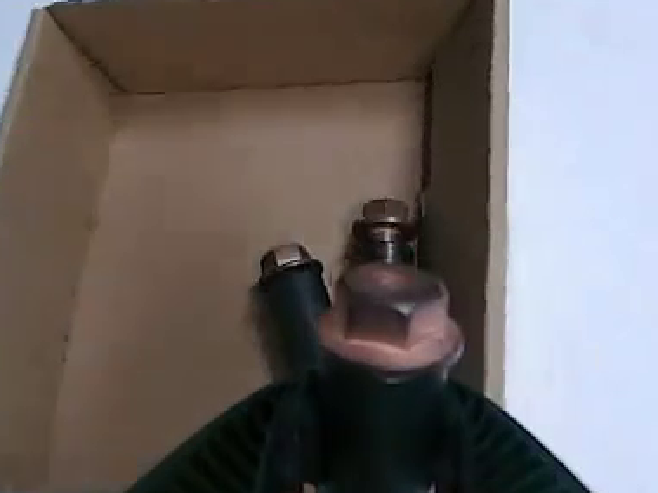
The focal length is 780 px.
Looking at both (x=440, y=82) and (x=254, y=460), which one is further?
(x=440, y=82)

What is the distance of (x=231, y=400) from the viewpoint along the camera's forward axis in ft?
0.82

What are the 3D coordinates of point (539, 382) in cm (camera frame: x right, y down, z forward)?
(6.3, 4.1, 22.9)

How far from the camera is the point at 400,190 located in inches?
10.68

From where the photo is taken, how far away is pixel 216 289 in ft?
0.89

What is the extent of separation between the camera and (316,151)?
289mm

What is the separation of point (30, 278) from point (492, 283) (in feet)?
0.51

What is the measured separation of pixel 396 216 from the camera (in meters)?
0.24

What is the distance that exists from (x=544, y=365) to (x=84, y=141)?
0.593ft

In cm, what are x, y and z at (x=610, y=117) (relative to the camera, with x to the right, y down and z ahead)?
(9.7, -4.5, 26.5)

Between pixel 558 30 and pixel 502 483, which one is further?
pixel 558 30

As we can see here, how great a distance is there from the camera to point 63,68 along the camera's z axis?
0.28 meters

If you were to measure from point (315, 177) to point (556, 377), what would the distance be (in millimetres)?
111

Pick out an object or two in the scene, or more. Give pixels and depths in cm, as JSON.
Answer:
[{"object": "cardboard box", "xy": [466, 150], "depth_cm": 22.6}, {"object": "sleeved bolt", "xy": [384, 393], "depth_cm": 11.1}]

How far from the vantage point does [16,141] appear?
262mm

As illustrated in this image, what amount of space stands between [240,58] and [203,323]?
0.323 feet

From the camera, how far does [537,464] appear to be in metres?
0.11

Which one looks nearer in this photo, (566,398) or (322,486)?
(322,486)
